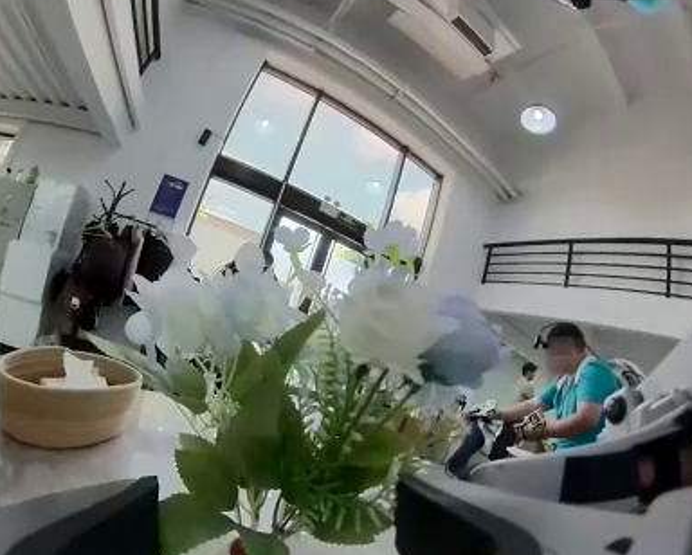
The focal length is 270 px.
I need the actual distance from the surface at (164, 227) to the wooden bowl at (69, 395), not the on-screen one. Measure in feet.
about 9.8 feet

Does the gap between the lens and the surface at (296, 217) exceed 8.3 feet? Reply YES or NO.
YES

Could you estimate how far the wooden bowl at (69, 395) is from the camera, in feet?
about 0.6 feet

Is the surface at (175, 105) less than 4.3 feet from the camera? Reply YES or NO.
NO

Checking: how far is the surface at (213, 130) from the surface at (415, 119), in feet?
about 10.6 feet

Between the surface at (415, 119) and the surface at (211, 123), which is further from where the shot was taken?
the surface at (415, 119)

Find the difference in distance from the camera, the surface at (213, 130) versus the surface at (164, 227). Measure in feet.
about 1.3 feet

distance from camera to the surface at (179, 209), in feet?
about 8.9 feet

